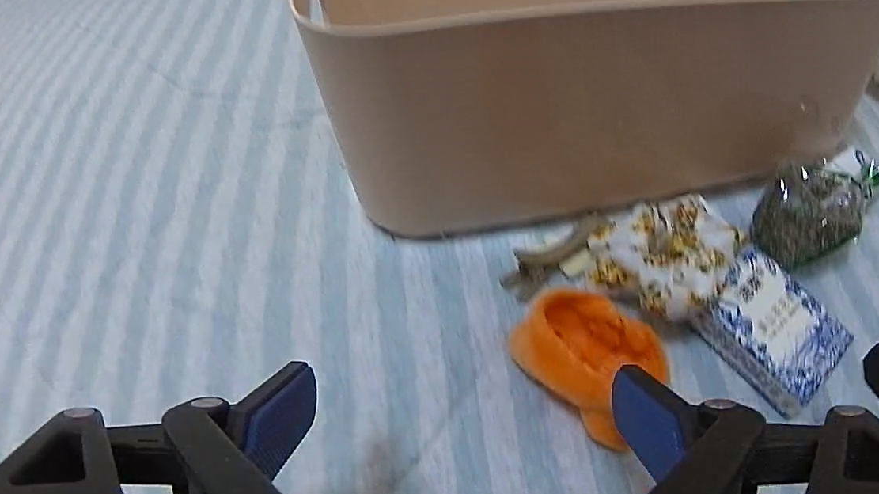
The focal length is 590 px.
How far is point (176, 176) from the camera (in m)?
0.298
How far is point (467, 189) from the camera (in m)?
0.243
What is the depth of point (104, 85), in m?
0.360
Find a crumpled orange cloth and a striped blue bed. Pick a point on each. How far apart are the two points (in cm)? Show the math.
Crumpled orange cloth: at (585, 340), depth ~ 20.6 cm
Striped blue bed: at (70, 158), depth ~ 31.2 cm
Offset in the image plane ~ 30.5 cm
Depth offset = 31.2 - 20.6 = 10.6 cm
Straight-line distance = sqrt(offset in the image plane**2 + depth offset**2) = sqrt(30.5**2 + 10.6**2) = 32.3 cm
